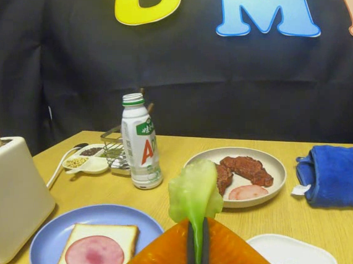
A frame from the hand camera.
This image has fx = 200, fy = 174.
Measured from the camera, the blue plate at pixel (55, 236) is 8.6 in away.
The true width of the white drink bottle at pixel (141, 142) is 2.5 in.
